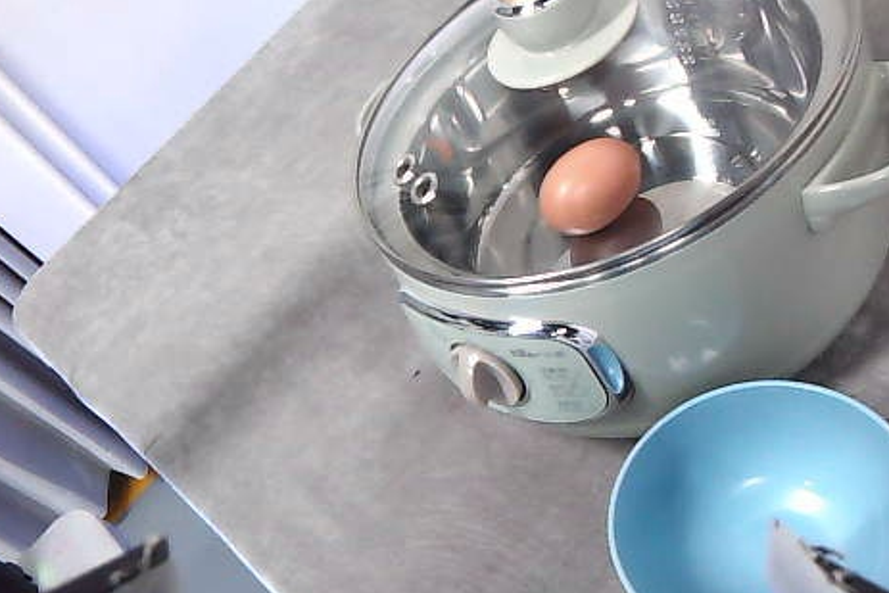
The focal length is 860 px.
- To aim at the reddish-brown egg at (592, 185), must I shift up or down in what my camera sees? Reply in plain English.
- In the picture, up.
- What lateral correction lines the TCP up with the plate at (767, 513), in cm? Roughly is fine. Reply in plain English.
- For the plate at (767, 513): 13 cm to the right.
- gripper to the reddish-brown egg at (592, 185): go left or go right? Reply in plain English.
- The answer is right.
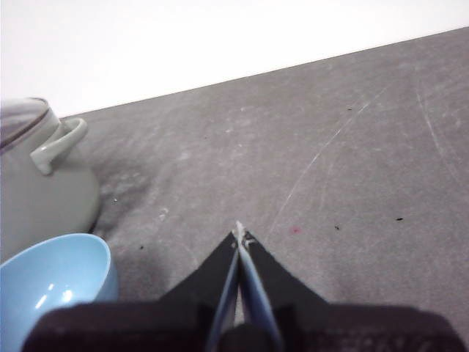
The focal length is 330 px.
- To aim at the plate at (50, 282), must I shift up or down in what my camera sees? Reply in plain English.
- In the picture, down.
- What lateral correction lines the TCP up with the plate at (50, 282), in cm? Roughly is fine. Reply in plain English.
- For the plate at (50, 282): 16 cm to the left.
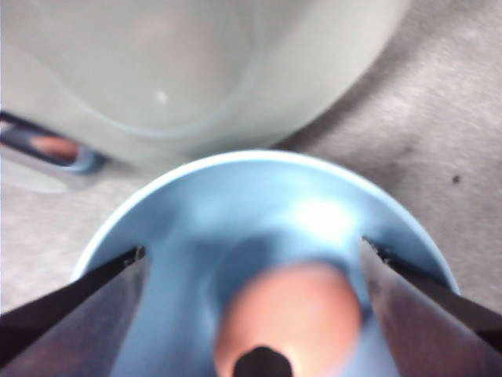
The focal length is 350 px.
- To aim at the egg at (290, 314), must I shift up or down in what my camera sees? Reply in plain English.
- In the picture, down.
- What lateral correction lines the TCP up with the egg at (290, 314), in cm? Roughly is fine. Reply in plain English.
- For the egg at (290, 314): 1 cm to the right.
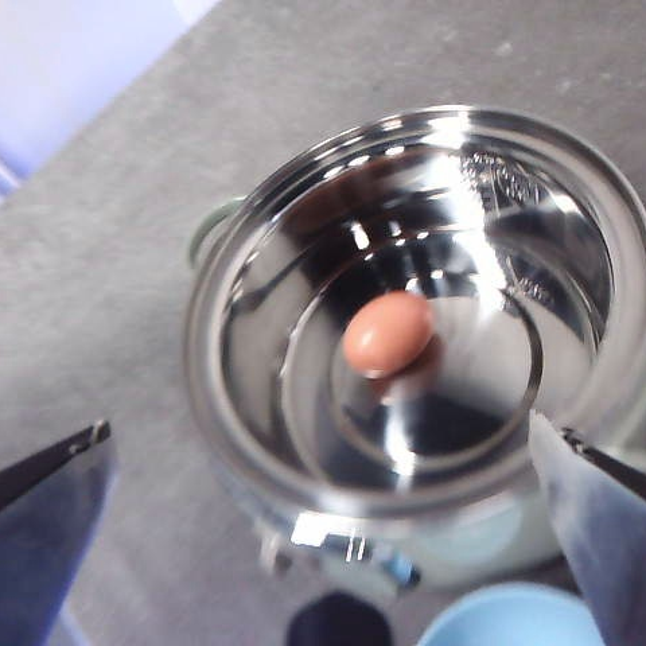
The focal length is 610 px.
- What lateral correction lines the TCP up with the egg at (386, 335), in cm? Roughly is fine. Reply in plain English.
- For the egg at (386, 335): 3 cm to the right.
